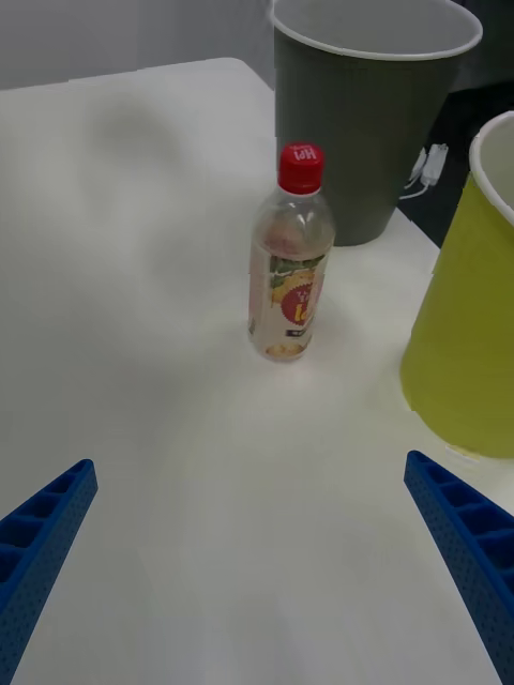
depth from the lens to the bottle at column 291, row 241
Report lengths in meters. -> Around 0.317 meters.
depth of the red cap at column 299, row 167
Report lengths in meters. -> Around 0.282 meters.
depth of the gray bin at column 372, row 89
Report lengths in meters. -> Around 0.376 meters.
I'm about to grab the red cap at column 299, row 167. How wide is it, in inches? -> 1.2 inches wide.
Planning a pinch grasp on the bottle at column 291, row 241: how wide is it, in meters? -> Approximately 0.062 meters.
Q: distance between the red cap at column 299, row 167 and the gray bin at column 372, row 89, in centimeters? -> Roughly 16.5 centimeters.
